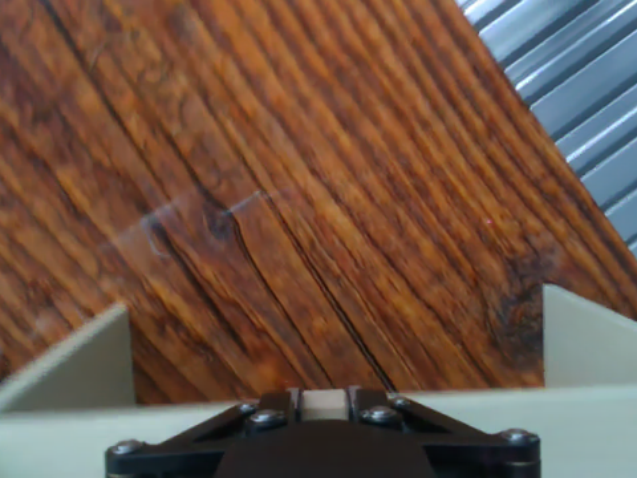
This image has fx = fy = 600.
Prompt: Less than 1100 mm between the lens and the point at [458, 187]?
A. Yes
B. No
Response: A.

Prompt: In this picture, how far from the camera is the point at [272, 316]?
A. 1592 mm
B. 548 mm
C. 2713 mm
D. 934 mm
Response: B.

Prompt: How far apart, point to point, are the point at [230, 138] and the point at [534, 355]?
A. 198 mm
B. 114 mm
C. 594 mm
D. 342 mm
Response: D.

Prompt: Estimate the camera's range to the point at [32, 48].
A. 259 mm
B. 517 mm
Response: B.

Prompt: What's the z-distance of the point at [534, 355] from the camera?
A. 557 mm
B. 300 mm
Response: A.

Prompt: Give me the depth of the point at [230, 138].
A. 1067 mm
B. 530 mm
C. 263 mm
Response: B.

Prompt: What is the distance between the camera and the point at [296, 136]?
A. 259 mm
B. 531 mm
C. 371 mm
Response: B.

